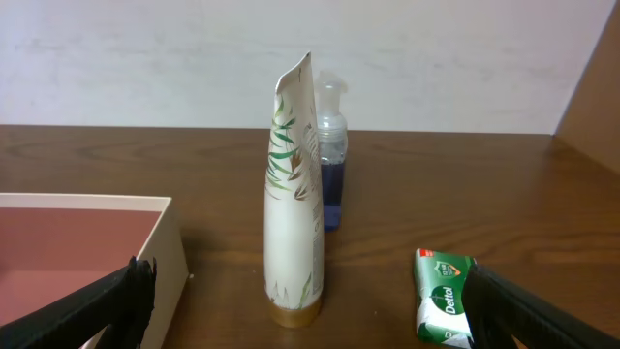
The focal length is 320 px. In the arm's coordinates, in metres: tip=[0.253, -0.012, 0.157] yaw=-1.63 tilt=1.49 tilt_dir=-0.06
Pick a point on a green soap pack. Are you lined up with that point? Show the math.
Green soap pack: pixel (445, 310)
Going straight down, the gripper lands: below the image
Error right in the image ≈ 0.109 m
Error up in the image ≈ 0.100 m
Image right, in the arm's axes = (cos(yaw), sin(yaw)) = (cos(-1.63), sin(-1.63)) = (-0.059, -0.998)
Image up, in the arm's axes = (-sin(yaw), cos(yaw)) = (0.998, -0.059)
Move = error right × image right + error up × image up = 0.109 × (-0.059, -0.998) + 0.100 × (0.998, -0.059) = (0.093, -0.115) m
Target = tip + move = (0.253, -0.012) + (0.093, -0.115) = (0.346, -0.127) m
Distance to move = √(0.093² + (-0.115)²) = 0.148 m
Lined up (within 0.02 m)? 0.148 ≥ 0.02, so no
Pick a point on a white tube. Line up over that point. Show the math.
White tube: pixel (294, 194)
Going straight down, the gripper lands: below the image
Error right in the image ≈ -0.009 m
Error up in the image ≈ 0.102 m
Image right, in the arm's axes = (cos(yaw), sin(yaw)) = (cos(-1.63), sin(-1.63)) = (-0.059, -0.998)
Image up, in the arm's axes = (-sin(yaw), cos(yaw)) = (0.998, -0.059)
Move = error right × image right + error up × image up = -0.009 × (-0.059, -0.998) + 0.102 × (0.998, -0.059) = (0.102, 0.003) m
Target = tip + move = (0.253, -0.012) + (0.102, 0.003) = (0.355, -0.009) m
Distance to move = √(0.102² + 0.003²) = 0.102 m
Lined up before moving (within 0.02 m)? 0.102 ≥ 0.02, so no
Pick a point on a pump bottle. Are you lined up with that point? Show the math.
Pump bottle: pixel (329, 145)
Going straight down, the gripper lands: below the image
Error right in the image ≈ 0.022 m
Error up in the image ≈ 0.227 m
Image right, in the arm's axes = (cos(yaw), sin(yaw)) = (cos(-1.63), sin(-1.63)) = (-0.059, -0.998)
Image up, in the arm's axes = (-sin(yaw), cos(yaw)) = (0.998, -0.059)
Move = error right × image right + error up × image up = 0.022 × (-0.059, -0.998) + 0.227 × (0.998, -0.059) = (0.225, -0.035) m
Target = tip + move = (0.253, -0.012) + (0.225, -0.035) = (0.478, -0.047) m
Distance to move = √(0.225² + (-0.035)²) = 0.228 m
Lined up (within 0.02 m)? 0.228 ≥ 0.02, so no
